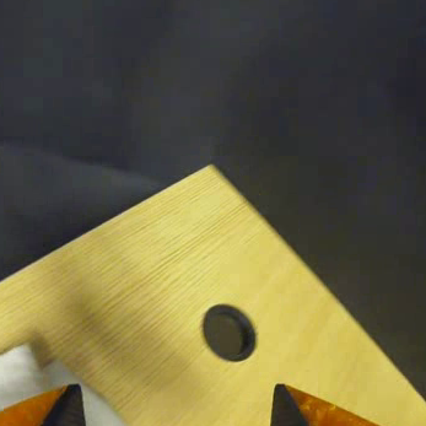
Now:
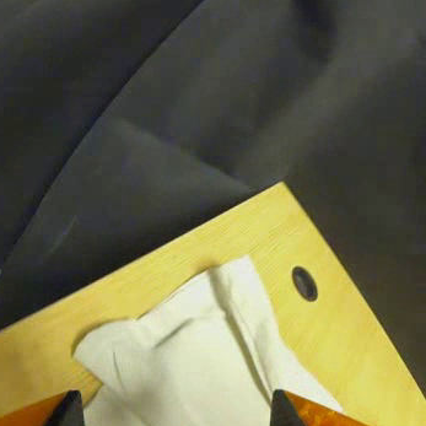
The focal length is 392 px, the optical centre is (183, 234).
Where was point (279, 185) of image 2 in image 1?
[205, 171]
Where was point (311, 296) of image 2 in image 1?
[246, 345]
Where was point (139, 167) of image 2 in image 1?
out of view
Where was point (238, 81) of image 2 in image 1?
[69, 33]
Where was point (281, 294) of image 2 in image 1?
[180, 361]
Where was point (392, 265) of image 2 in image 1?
[387, 279]
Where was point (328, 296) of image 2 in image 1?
[283, 340]
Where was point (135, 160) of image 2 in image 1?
out of view
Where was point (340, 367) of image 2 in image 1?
out of view
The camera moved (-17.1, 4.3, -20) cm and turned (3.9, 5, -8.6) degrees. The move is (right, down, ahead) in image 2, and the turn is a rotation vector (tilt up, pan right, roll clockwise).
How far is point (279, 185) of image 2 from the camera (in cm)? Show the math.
In image 1: (205, 171)
Lens distortion: too large to triangulate
Estimated depth ≈ 62.1 cm
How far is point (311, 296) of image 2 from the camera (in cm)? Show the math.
In image 1: (246, 345)
Lens distortion: too large to triangulate
Estimated depth ≈ 51.9 cm
